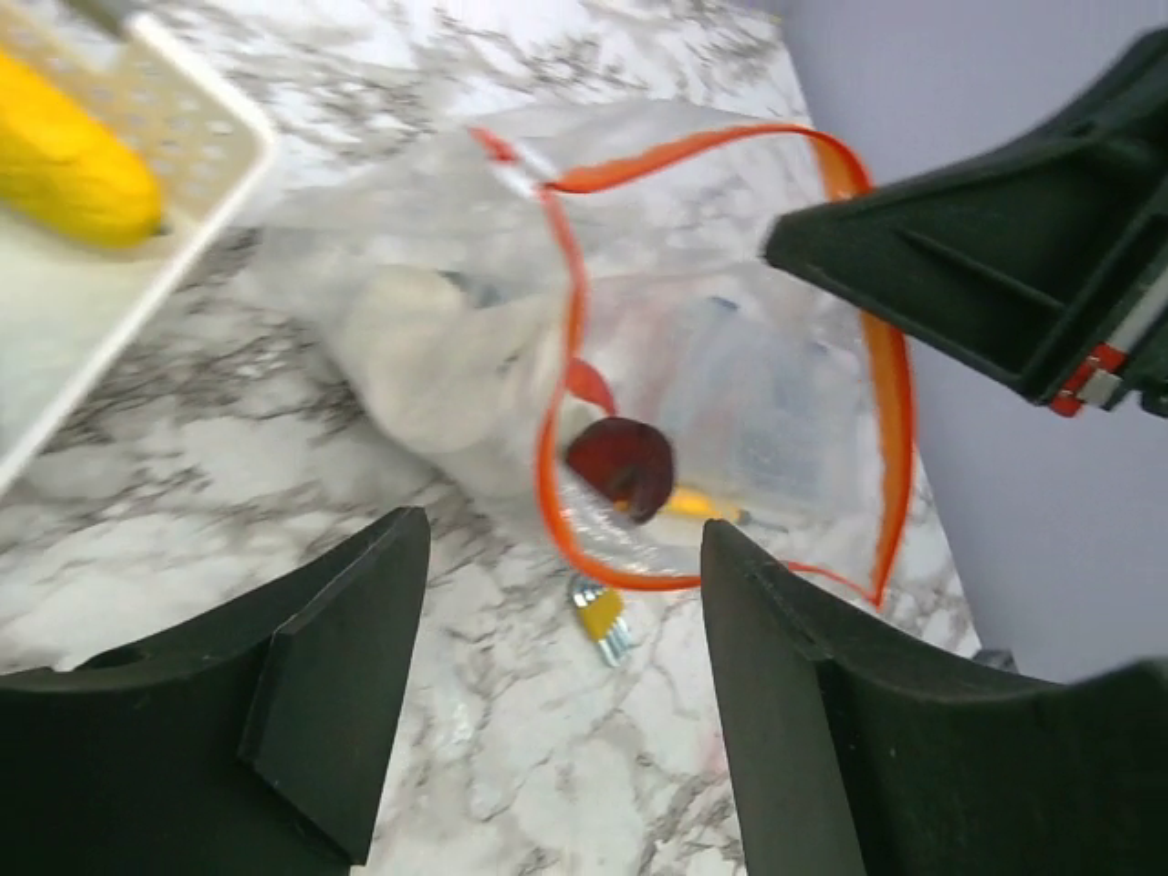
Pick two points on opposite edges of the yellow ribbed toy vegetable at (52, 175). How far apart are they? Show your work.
Real size ~ 4.6 cm
Opposite edges: (24, 213), (96, 119)
Apparent size = sqrt((96 - 24)**2 + (213 - 119)**2) = 118 px
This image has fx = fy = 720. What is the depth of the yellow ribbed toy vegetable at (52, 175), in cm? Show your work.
Depth = focal length * real size / apparent size = 720 * 4.6 / 118 = 28.1 cm
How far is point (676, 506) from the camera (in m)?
0.491
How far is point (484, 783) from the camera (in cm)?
37.2
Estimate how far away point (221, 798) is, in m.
0.070
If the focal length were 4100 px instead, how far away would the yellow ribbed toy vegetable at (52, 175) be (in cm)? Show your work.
Depth = focal length * real size / apparent size = 4100 * 4.6 / 118 = 159.8 cm
